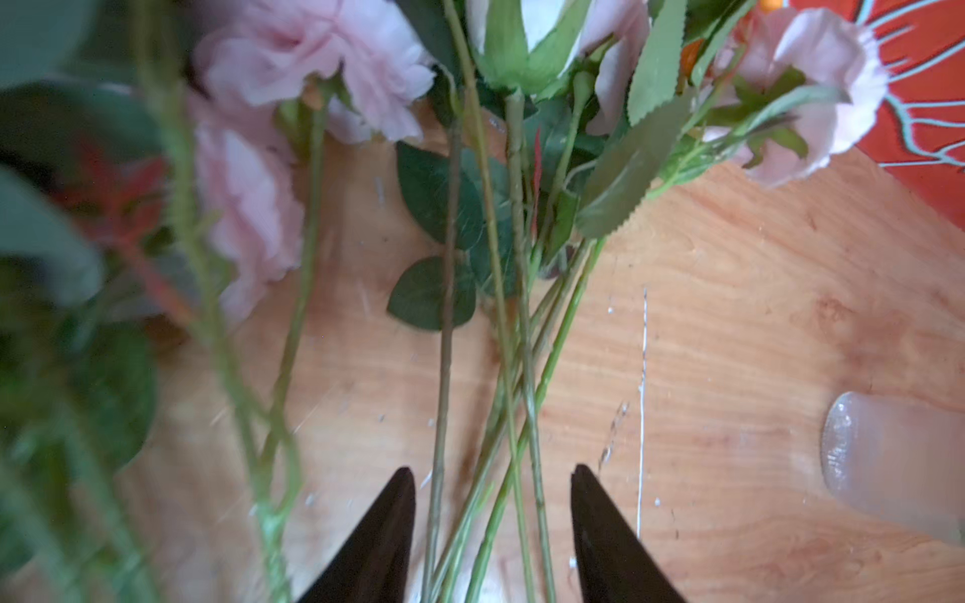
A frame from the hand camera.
In a right-to-left scan of the image, is the pink bloom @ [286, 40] met before or after the midpoint?
Answer:
after
Relative to the pink bloom, is a rightward gripper move in the camera view a move away from or toward it?
Answer:
away from
